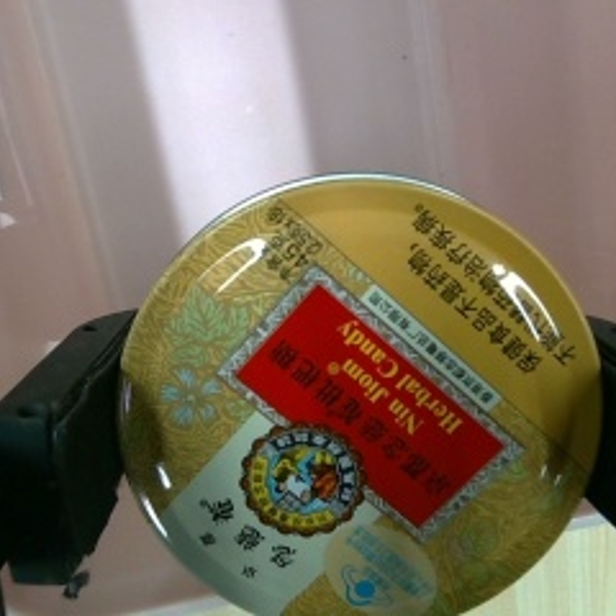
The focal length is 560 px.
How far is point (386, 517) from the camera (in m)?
0.071
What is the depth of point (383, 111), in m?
0.216
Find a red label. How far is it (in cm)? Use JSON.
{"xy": [327, 373], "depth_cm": 6.8}
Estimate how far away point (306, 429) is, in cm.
6.9
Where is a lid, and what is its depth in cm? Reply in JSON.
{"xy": [360, 417], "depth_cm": 6.9}
